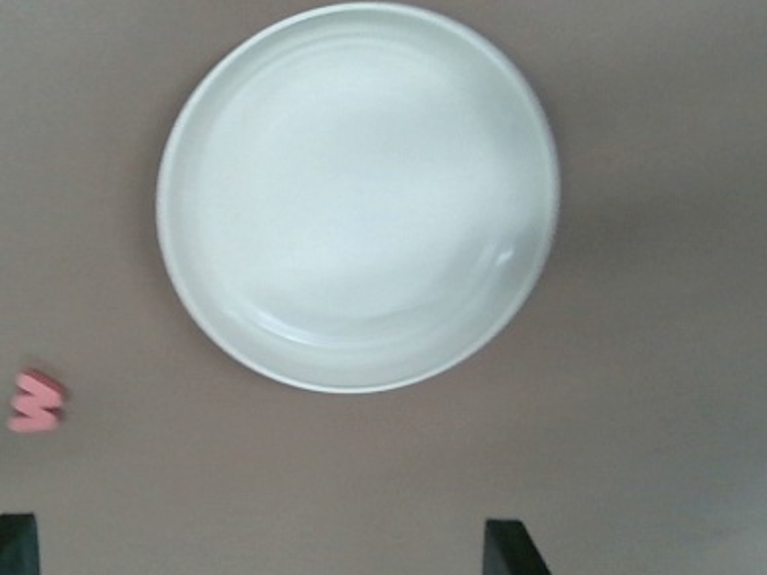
Where in the image can you see a beige plate? Return JSON.

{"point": [357, 198]}

